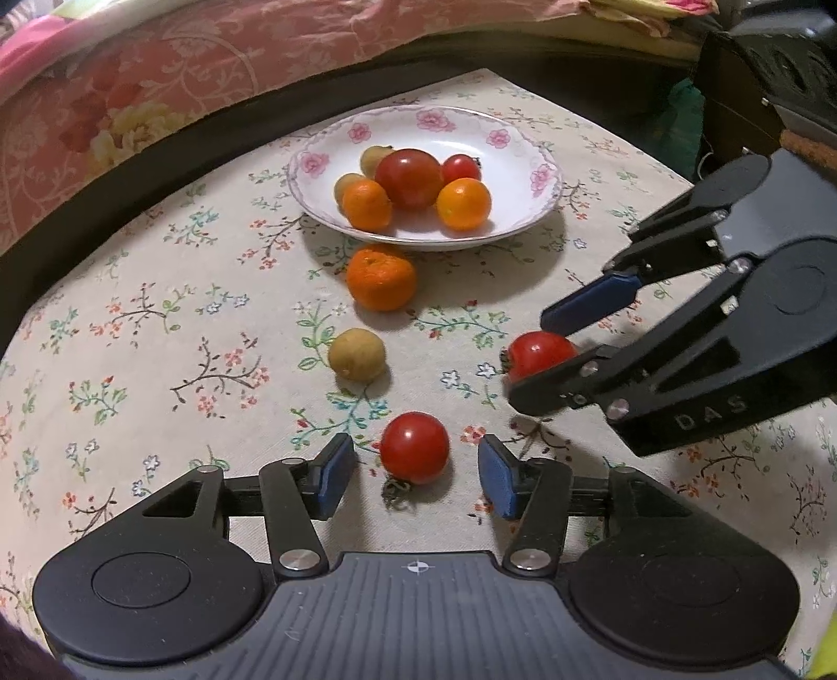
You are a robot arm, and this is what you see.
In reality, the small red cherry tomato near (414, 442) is 2.7cm wide.
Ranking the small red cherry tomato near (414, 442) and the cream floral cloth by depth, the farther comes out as the cream floral cloth.
